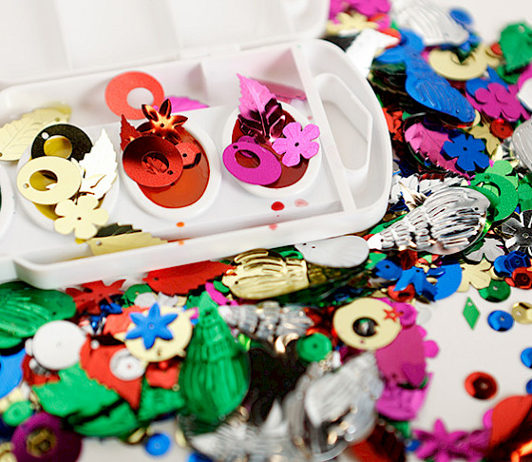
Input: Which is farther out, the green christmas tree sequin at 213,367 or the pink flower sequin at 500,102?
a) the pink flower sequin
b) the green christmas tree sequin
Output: a
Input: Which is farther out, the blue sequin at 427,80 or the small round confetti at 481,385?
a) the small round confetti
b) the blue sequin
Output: b
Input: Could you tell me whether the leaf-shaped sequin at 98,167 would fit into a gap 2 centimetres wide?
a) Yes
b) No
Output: a
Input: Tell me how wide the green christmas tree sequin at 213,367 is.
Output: 1.2 centimetres
